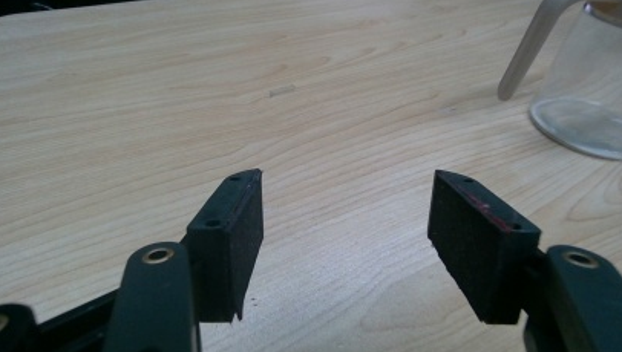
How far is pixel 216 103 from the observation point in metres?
0.250

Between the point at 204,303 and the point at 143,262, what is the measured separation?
0.017 metres

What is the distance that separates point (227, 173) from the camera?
0.197 metres

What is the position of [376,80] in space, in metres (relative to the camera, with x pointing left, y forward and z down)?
(-0.054, 0.277, -0.080)

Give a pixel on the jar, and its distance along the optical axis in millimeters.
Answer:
[596, 92], 191 millimeters

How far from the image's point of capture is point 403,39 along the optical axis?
338 mm

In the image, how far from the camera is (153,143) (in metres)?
0.216

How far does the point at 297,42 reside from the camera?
0.329m

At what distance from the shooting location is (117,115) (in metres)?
0.238

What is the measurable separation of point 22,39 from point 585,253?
452 millimetres

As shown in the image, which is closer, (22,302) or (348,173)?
(22,302)

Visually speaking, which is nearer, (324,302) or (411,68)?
(324,302)

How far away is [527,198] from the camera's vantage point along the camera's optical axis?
0.184 metres

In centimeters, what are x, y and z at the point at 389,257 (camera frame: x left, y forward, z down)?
(-3.7, 15.7, 3.9)

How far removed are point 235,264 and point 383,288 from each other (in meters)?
0.093

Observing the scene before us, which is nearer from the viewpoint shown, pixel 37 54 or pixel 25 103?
pixel 25 103

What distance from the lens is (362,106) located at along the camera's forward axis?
0.249 m

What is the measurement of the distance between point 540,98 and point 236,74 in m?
0.231
